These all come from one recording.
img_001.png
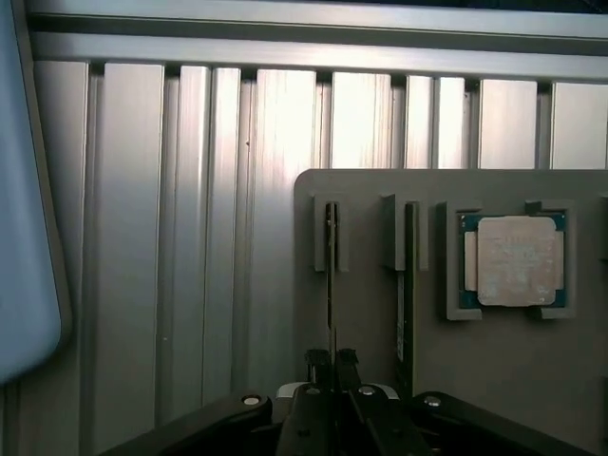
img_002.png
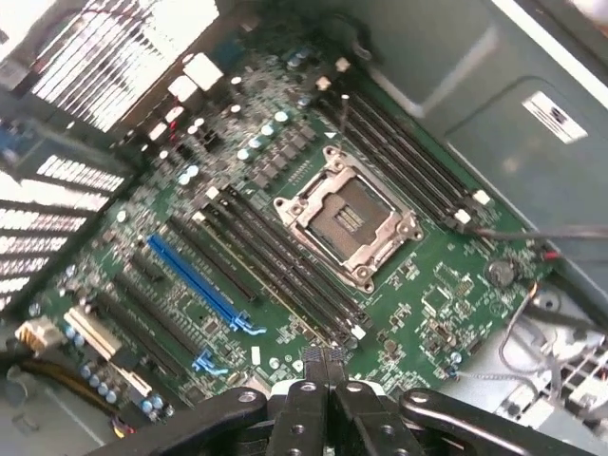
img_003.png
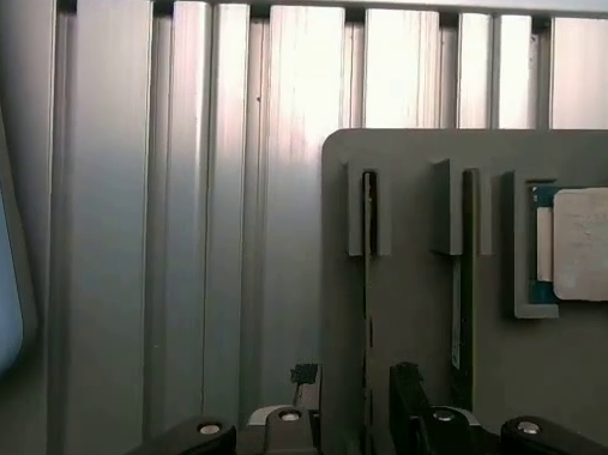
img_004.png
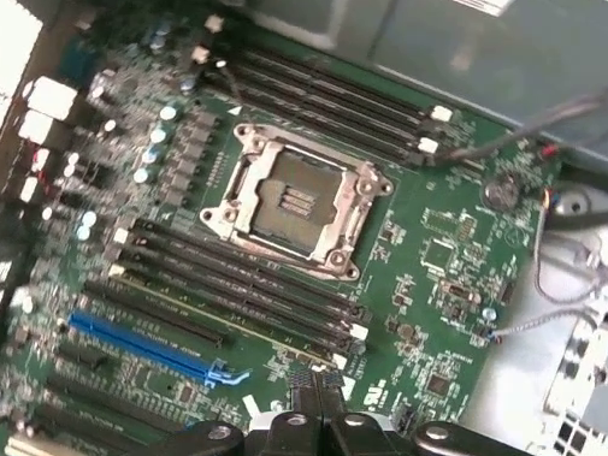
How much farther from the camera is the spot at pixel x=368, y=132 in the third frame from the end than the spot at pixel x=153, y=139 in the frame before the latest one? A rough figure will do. 9 cm
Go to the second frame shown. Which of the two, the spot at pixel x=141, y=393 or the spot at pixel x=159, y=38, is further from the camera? The spot at pixel x=141, y=393
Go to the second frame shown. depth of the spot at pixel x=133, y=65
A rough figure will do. 23 cm
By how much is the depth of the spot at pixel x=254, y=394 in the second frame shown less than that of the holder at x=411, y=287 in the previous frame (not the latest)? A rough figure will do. 9 cm
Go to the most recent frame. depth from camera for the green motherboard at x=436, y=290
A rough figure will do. 29 cm
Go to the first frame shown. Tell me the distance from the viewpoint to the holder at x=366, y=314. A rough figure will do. 19 cm
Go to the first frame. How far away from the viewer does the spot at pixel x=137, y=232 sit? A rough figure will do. 19 cm
